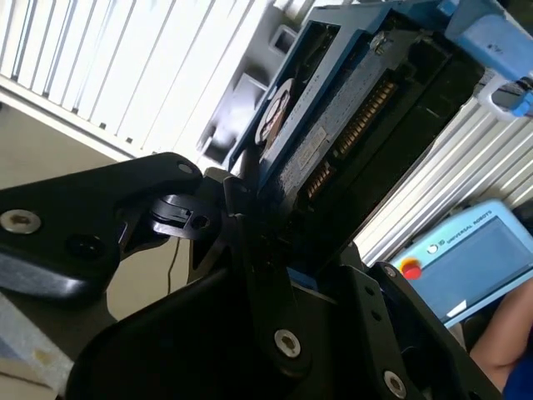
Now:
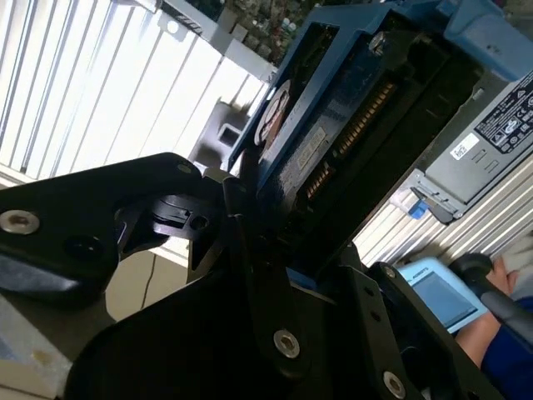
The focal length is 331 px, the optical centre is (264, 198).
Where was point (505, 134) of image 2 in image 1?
out of view
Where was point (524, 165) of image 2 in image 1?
out of view
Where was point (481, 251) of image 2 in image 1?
out of view
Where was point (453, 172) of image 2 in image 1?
out of view
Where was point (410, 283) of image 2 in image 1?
[470, 231]
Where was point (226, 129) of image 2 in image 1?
[279, 39]
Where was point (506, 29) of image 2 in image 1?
moved
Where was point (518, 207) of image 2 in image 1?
out of view
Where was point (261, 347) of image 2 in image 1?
on the gripper
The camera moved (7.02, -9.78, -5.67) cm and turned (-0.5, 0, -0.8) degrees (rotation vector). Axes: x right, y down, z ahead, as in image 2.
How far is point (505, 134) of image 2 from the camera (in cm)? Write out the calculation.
In image 1: out of view, so can't triangulate
Estimated depth ≈ 31.2 cm
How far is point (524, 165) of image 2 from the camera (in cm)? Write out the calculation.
In image 1: out of view, so can't triangulate
Estimated depth ≈ 51.4 cm
